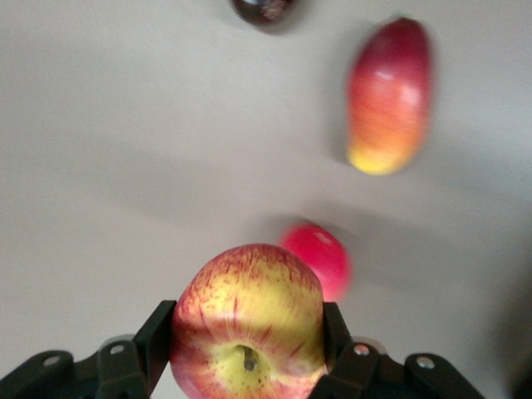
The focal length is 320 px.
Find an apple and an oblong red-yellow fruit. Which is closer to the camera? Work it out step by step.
Apple: pixel (246, 341), depth ≈ 13.0 cm
Oblong red-yellow fruit: pixel (391, 76), depth ≈ 23.4 cm
Comparison: 13.0 < 23.4
Closer to the camera: apple
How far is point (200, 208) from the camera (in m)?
0.357
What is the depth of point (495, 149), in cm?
28.9
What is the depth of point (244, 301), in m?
0.131
